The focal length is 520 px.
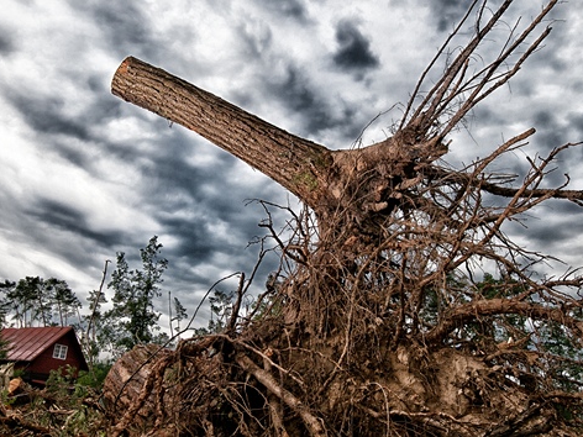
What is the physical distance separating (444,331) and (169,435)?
1.56 metres

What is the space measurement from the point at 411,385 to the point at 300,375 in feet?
1.99

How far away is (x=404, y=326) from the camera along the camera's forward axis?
9.61 ft

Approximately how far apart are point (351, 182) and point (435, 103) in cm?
81

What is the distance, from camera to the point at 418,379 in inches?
111

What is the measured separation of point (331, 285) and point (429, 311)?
640 mm

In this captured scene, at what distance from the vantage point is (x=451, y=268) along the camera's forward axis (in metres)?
2.85

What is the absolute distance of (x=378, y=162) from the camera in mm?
3768

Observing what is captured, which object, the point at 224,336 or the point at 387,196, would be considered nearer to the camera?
the point at 224,336

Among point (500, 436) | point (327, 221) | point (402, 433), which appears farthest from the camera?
point (327, 221)

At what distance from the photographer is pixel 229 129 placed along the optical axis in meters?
4.37

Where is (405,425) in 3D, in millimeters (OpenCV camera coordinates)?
(552, 1001, 2543)

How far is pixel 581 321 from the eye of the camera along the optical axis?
2.68 meters

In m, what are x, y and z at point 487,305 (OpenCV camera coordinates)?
(1.04, 0.47, 2.83)

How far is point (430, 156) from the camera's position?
11.8ft

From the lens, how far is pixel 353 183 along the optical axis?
3.77 meters

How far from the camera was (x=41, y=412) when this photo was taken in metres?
3.33

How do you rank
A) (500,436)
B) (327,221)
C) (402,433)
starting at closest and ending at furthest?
(500,436), (402,433), (327,221)

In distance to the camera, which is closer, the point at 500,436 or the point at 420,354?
the point at 500,436

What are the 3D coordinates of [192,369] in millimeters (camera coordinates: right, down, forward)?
(-545, 829, 2823)

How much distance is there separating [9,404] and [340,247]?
2.74 m

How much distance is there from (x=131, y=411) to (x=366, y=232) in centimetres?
184
